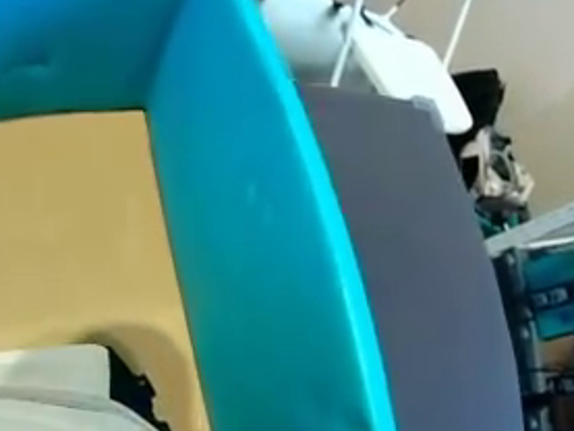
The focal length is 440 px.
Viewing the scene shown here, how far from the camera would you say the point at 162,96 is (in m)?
0.24

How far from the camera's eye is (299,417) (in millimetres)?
143

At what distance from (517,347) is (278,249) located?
1.26 m

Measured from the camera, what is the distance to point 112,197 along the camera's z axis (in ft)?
0.79

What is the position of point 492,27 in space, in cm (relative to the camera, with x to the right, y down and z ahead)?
(97.1, -92.0, 175.5)

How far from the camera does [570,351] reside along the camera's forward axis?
101.5 cm

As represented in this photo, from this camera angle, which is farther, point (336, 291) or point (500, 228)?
point (500, 228)

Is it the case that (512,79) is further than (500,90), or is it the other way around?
(512,79)

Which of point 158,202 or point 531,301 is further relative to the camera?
point 531,301

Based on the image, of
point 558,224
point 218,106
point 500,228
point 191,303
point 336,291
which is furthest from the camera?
point 500,228

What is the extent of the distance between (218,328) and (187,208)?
0.211 ft

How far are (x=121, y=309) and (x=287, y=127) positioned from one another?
14.1 centimetres

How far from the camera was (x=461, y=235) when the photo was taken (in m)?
0.40

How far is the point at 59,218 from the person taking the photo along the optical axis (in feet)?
0.72

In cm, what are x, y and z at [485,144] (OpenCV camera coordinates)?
(71.2, -28.8, 144.7)

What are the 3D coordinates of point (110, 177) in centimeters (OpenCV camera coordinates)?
(-10.3, -2.6, 24.6)

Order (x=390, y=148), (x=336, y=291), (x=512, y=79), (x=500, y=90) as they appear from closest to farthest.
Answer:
1. (x=336, y=291)
2. (x=390, y=148)
3. (x=500, y=90)
4. (x=512, y=79)

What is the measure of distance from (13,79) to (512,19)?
6.724 ft

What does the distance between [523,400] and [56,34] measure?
1.36 metres

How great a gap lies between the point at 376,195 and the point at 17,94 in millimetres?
274

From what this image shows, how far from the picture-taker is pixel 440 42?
1.96 meters

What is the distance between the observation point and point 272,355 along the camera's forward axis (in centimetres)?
15.8

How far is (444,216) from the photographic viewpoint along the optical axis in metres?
0.40
